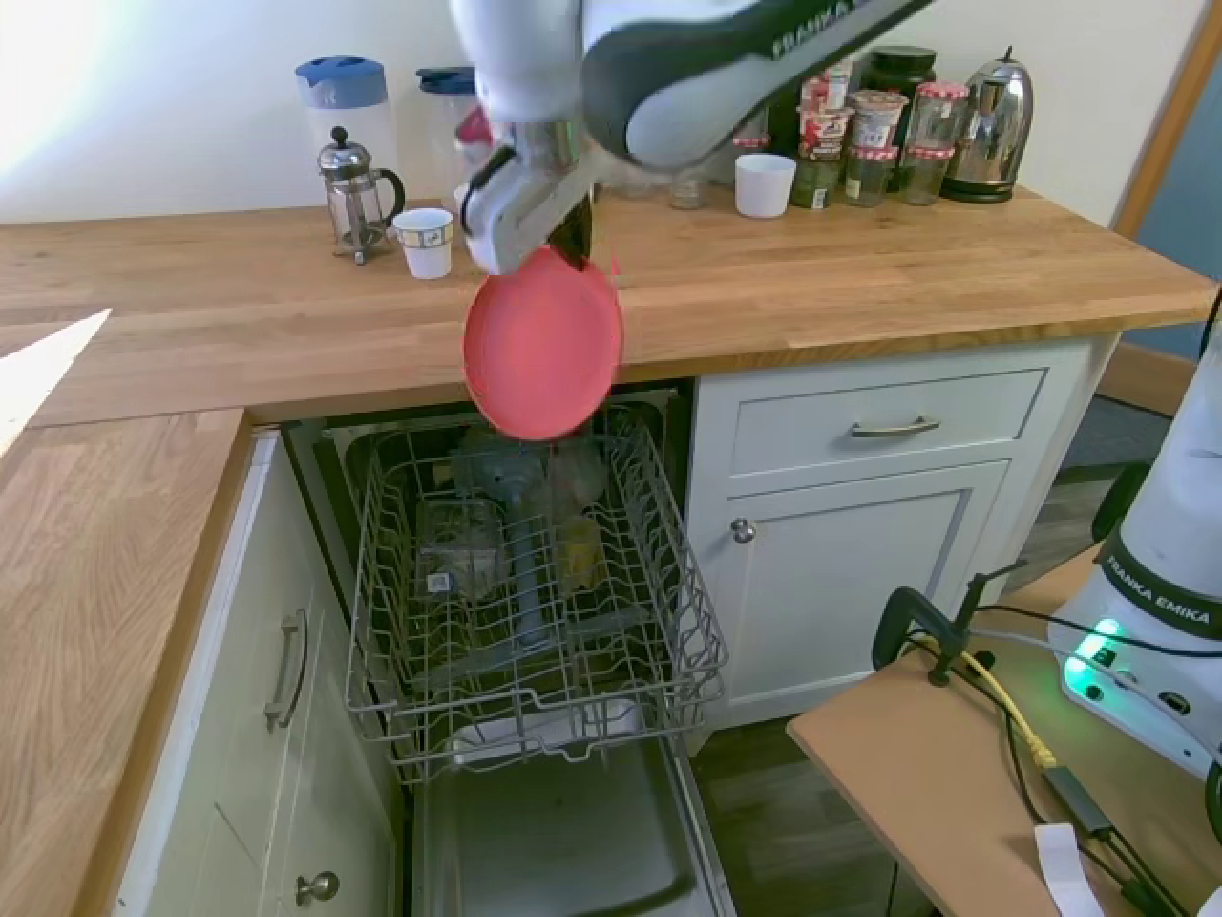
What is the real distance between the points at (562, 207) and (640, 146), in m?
0.201
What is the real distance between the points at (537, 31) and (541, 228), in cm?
17.8
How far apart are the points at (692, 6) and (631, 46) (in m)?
0.045
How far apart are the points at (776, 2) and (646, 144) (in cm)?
10.1
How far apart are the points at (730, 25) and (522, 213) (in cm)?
24.5
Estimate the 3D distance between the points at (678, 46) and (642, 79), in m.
0.026
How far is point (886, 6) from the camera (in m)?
0.411
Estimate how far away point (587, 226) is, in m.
0.707
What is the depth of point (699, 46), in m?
0.413
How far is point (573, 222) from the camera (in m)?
0.684
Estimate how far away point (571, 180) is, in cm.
63.2
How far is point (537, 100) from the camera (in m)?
0.522
